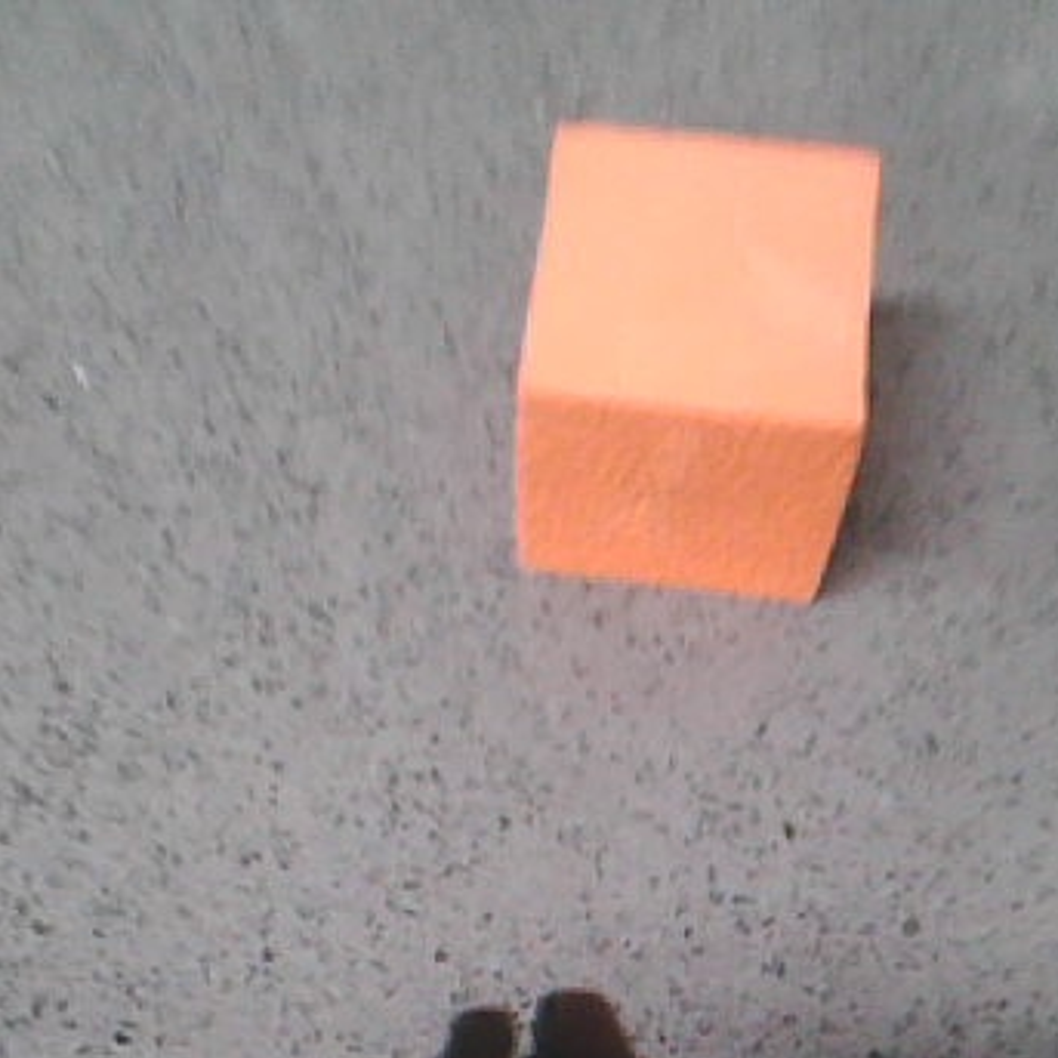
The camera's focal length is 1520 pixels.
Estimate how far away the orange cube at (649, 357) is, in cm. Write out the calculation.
Real span: about 5.7 cm
Edges: (525, 346), (866, 378)
Apparent span = sqrt((866 - 525)^2 + (378 - 346)^2) = 342 px
Distance = focal length * real span / apparent span = 1520 * 5.7 / 342 = 25.3 cm
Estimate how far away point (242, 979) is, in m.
0.266
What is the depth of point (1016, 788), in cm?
28.3
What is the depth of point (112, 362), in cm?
32.8
